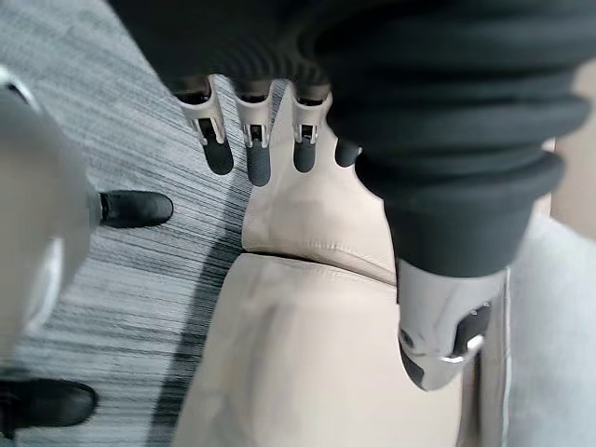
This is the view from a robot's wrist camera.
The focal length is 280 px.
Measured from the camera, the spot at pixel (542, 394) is 0.321 meters away.
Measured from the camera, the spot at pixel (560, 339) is 0.322 meters away.
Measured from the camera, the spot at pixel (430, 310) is 0.067 meters away.
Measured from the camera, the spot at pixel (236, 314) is 0.435 meters away.
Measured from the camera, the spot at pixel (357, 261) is 0.318 meters away.
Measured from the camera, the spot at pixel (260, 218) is 0.522 meters away.
